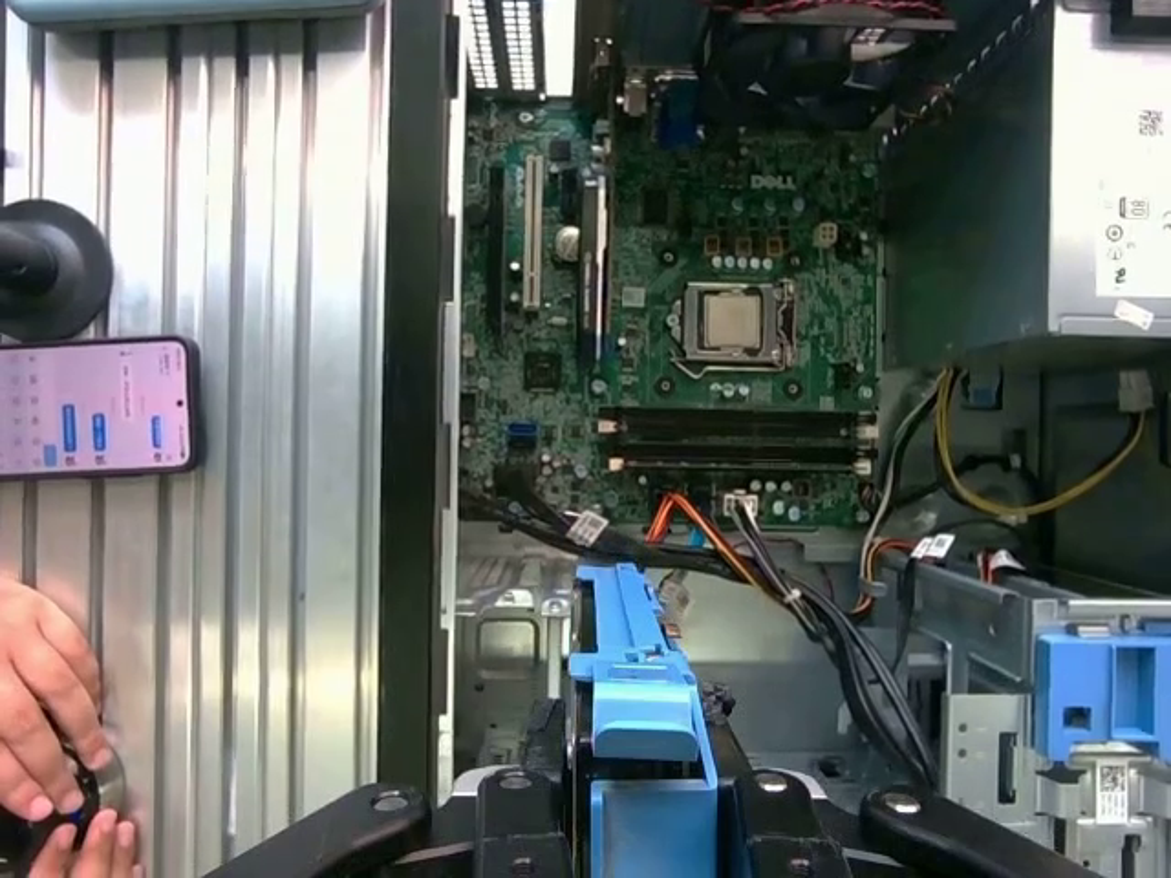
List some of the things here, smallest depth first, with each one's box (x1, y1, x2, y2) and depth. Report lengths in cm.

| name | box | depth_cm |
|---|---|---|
| blue drive bracket | [569, 565, 717, 878] | 12.3 |
| black cooling fan | [697, 0, 953, 130] | 31.6 |
| smartphone | [0, 337, 199, 479] | 41.3 |
| black round stand | [0, 199, 113, 342] | 41.4 |
| green motherboard | [459, 102, 882, 529] | 42.0 |

